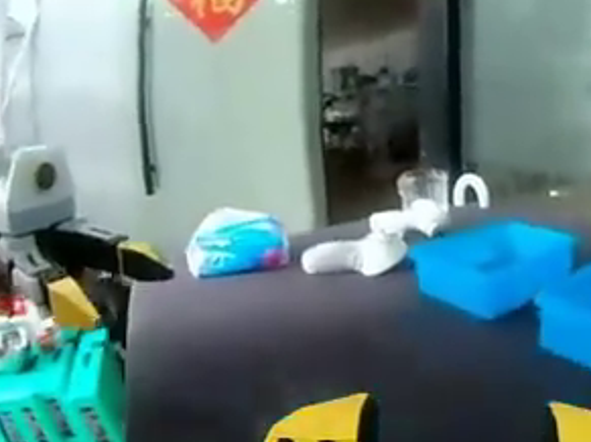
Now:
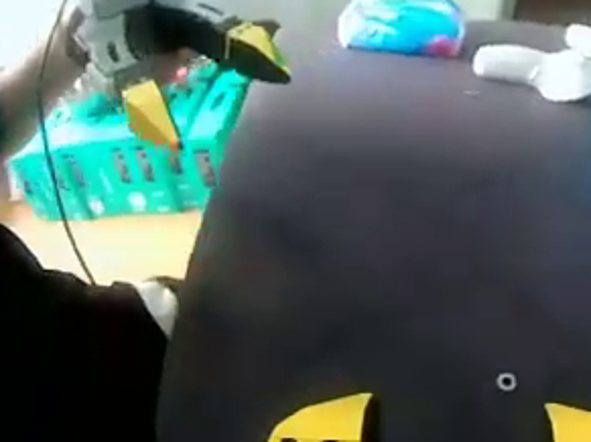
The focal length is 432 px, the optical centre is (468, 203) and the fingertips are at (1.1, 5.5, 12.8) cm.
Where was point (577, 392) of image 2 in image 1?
out of view
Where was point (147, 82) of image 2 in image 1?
[67, 279]
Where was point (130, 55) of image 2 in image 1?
[46, 262]
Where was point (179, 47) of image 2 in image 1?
[81, 266]
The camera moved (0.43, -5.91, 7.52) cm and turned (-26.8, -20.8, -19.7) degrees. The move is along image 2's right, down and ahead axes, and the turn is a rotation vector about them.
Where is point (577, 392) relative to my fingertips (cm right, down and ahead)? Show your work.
In image 1: out of view, so can't triangulate
Depth ≈ 20.2 cm
Right of the camera ≈ 5.6 cm
Down from the camera ≈ 9.7 cm
Offset = (right, down, depth) - fingertips = (5.6, 9.7, 20.2) - (1.1, 5.5, 12.8) = (4.5, 4.2, 7.4) cm
Between the fingers? no
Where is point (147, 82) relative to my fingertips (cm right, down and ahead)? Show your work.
In image 1: (67, 279)
Lens distortion: too large to triangulate
Depth ≈ 18.5 cm
Right of the camera ≈ -18.0 cm
Down from the camera ≈ -6.8 cm
Offset = (right, down, depth) - fingertips = (-18.0, -6.8, 18.5) - (1.1, 5.5, 12.8) = (-19.1, -12.3, 5.7) cm
Between the fingers? no
